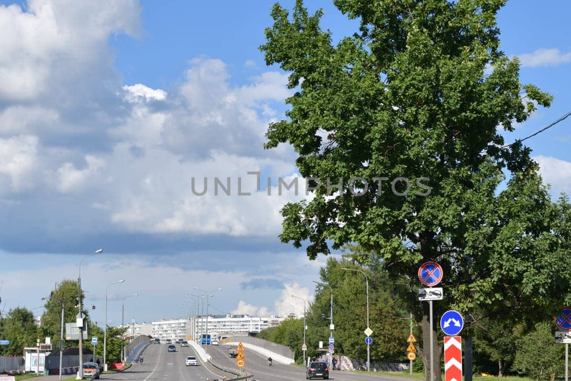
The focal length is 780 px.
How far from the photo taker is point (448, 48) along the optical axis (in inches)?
1004

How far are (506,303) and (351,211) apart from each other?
5.77m

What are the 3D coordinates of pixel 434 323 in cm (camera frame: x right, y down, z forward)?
(515, 458, 2679)

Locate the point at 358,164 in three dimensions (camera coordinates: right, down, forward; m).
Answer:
(2.27, -0.82, 24.25)

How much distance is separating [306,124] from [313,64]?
257 cm

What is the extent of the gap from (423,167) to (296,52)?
626cm

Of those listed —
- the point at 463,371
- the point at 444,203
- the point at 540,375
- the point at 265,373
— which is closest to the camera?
the point at 444,203

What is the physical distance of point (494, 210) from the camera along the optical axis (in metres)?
23.4

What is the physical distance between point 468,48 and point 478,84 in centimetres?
151

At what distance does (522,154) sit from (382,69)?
5569 millimetres

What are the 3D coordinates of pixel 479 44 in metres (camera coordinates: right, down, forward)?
(6.39, -4.81, 25.48)

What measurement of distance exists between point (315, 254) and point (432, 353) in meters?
5.21

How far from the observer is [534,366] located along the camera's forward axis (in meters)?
51.2

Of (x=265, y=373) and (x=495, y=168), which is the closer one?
(x=495, y=168)

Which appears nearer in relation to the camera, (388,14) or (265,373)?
(388,14)

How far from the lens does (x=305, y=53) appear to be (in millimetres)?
26781

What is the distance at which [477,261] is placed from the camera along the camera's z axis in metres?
23.8

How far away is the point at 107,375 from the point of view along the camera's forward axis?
78926mm

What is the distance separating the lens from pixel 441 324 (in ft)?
73.3

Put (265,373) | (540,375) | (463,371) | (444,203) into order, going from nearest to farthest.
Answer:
(444,203) < (463,371) < (540,375) < (265,373)

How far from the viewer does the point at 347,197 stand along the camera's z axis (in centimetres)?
2512

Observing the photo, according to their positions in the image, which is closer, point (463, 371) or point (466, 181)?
point (466, 181)

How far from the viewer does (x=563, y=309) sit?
74.2 feet
